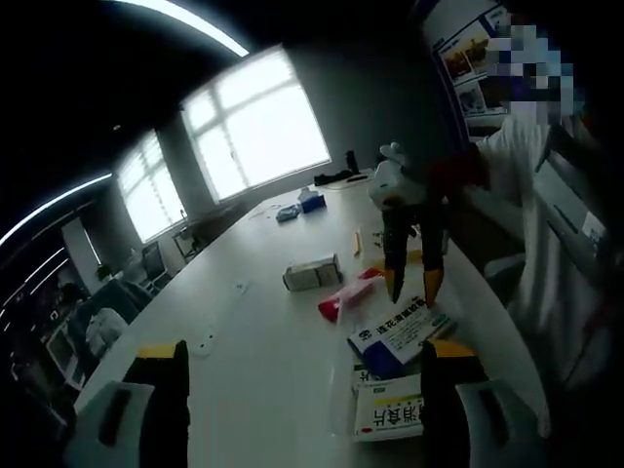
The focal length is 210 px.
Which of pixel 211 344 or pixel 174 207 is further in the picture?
pixel 174 207

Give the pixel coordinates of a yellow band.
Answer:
(396,400)

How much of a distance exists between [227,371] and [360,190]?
1100 millimetres

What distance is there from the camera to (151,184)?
9.600 feet

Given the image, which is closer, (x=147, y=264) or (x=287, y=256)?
(x=287, y=256)

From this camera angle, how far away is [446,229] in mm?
214

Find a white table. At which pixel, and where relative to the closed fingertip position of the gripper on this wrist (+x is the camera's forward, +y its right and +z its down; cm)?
(244, 331), offset (28.6, -13.8, 13.1)

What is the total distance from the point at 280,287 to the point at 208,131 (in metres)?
2.921

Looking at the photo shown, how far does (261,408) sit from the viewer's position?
235 millimetres

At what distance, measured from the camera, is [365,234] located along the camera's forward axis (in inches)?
23.09

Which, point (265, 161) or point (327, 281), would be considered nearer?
point (327, 281)

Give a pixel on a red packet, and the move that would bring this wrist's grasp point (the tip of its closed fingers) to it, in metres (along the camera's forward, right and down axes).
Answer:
[340, 297], offset (0.253, 0.063, 0.041)

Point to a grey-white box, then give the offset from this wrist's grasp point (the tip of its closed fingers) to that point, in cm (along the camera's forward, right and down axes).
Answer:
[312, 275], offset (33.2, 1.1, 0.9)

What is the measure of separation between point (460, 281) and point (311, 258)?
0.408 metres

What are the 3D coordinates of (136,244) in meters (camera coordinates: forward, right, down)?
(3.661, -4.070, -0.109)

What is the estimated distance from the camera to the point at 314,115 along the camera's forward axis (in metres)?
2.084

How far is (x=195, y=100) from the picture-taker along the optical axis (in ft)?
7.005

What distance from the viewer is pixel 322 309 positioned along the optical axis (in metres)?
0.371

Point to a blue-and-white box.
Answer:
(400, 336)

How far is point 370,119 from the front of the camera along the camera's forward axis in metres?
1.978

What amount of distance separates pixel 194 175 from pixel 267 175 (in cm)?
122.1

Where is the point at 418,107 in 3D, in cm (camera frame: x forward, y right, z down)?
(174.9, 129.5, -165.7)
